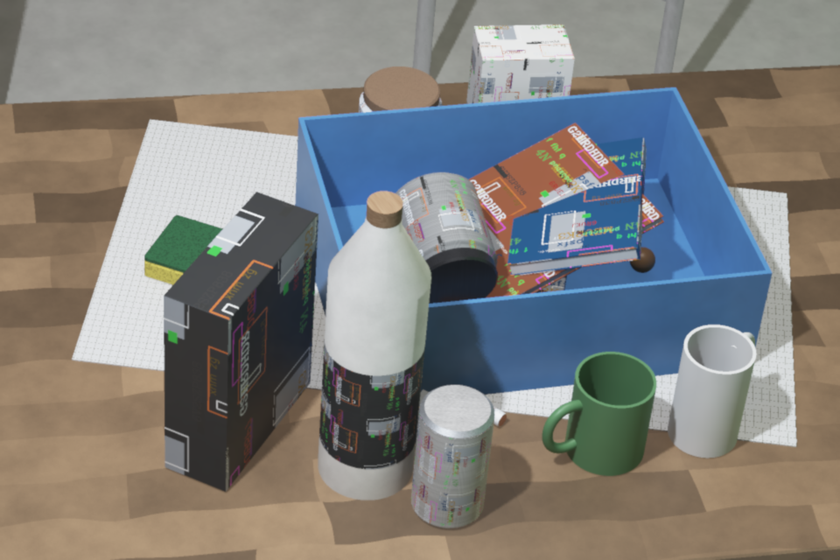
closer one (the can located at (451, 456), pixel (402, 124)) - the can located at (451, 456)
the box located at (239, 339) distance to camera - 1.92 m
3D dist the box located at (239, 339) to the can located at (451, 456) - 0.21 m
